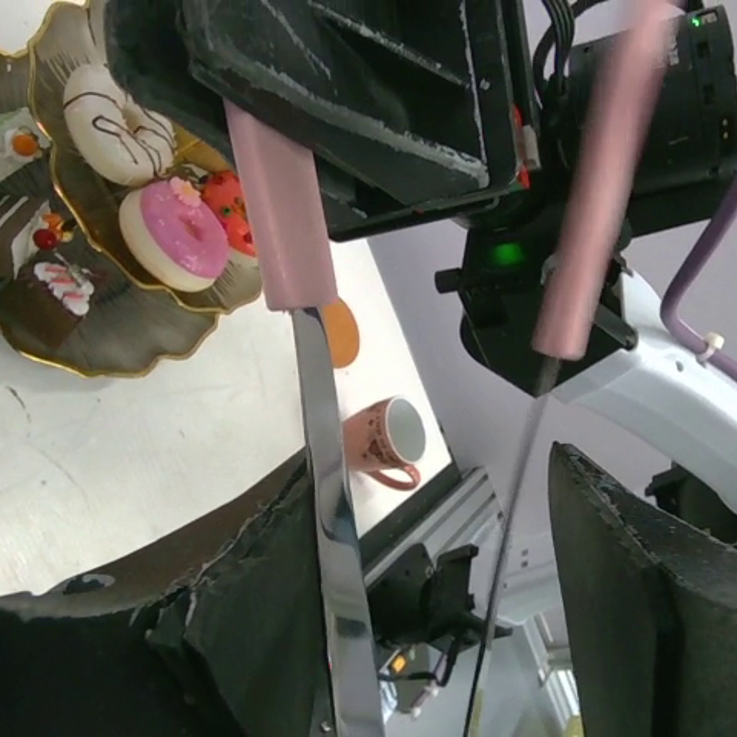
Q: Measure the sideways offset of the pink doughnut seen at (175, 234) from the jaws.
[A] right 159 mm
[B] left 159 mm
A: B
Q: Robot, how far forward along the gripper's pointing direction is the white doughnut seen at (117, 131) from your fingertips?
[A] 253 mm
[B] 502 mm
A: A
Q: Project the fingertip-to-pink doughnut seen at (175, 234) vector onto the approach axis: how long is it?
[A] 224 mm
[B] 151 mm
A: A
